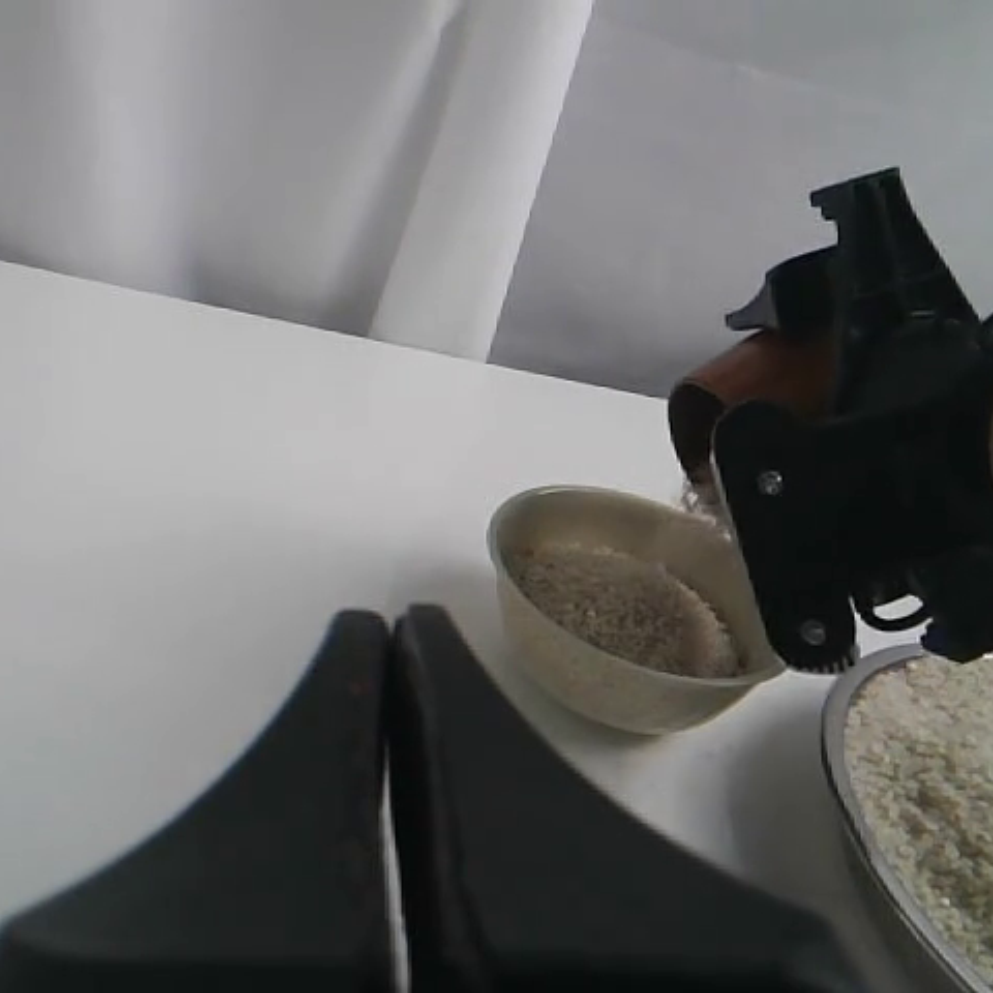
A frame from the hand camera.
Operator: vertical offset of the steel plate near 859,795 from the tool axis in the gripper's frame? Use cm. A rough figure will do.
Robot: down by 16 cm
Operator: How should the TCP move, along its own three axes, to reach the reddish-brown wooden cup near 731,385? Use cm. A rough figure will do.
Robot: right by 11 cm; down by 2 cm; forward by 21 cm
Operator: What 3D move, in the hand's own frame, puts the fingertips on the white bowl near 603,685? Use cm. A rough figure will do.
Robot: right by 8 cm; down by 14 cm; forward by 21 cm
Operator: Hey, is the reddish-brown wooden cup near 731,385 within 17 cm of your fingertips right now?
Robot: no
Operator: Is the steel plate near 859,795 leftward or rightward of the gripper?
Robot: right
